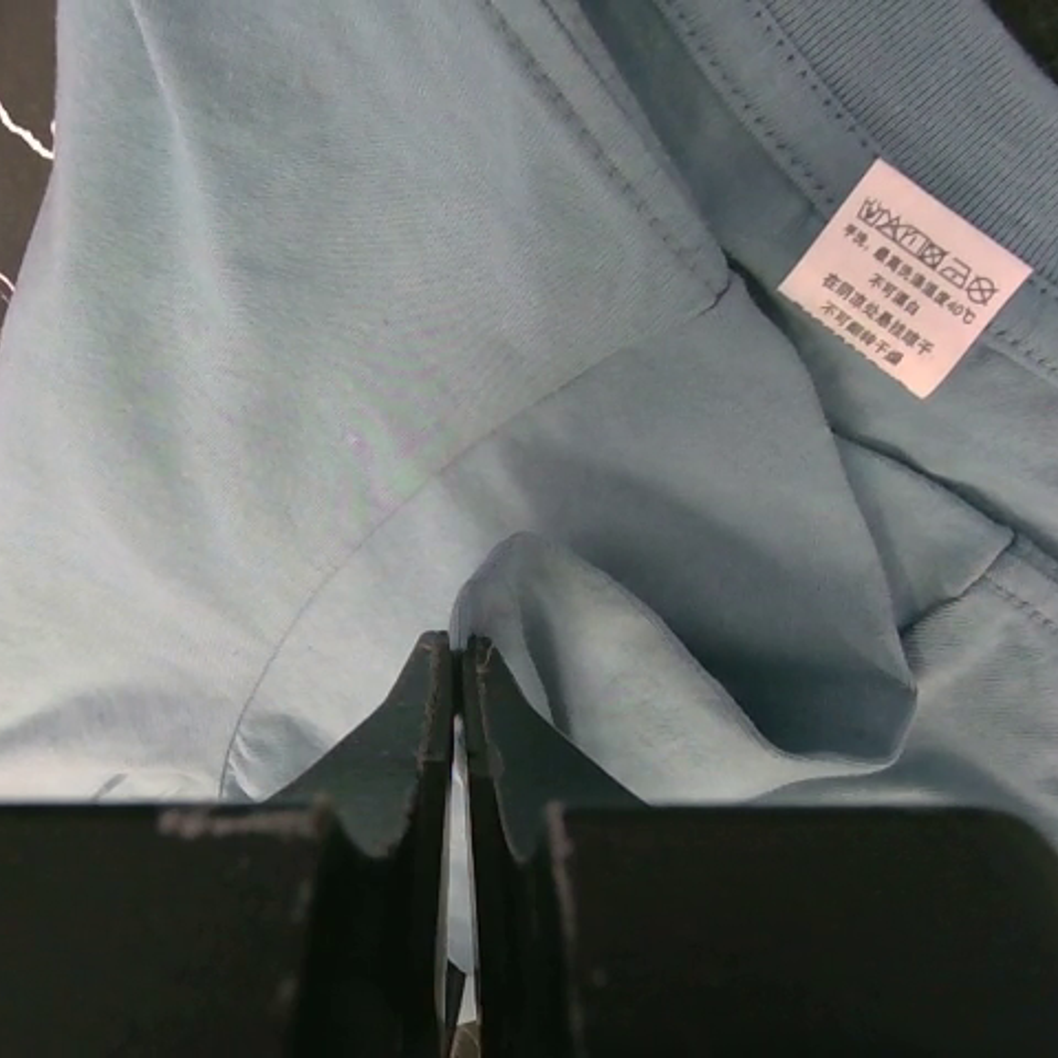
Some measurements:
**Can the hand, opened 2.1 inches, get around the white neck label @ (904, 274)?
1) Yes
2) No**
1

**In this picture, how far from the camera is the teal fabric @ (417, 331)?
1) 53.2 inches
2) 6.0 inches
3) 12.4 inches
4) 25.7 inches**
2

